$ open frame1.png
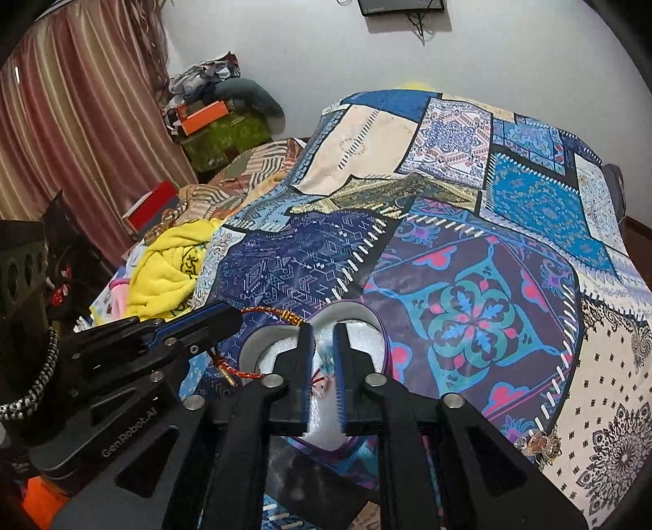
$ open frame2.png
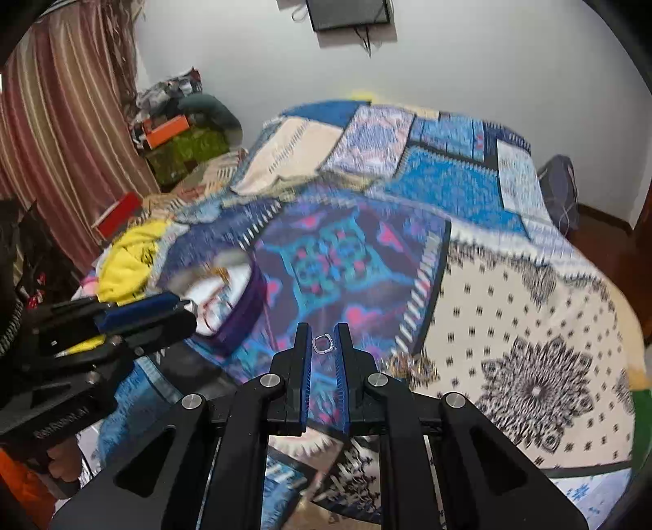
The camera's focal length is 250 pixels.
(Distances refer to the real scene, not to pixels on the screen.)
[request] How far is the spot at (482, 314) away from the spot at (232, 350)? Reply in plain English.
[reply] Around 218 mm, point to point.
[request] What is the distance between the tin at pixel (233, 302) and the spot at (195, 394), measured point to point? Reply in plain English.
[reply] Close to 147 mm.
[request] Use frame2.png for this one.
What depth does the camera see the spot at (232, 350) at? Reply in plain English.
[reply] 200 mm from the camera.
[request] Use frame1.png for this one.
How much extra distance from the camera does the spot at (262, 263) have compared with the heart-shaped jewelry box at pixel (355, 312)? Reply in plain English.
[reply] The gap is 87 mm.
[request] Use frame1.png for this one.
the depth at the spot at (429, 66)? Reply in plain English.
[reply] About 835 mm from the camera.
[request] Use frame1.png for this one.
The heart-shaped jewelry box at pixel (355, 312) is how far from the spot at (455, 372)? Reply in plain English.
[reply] Around 84 mm.
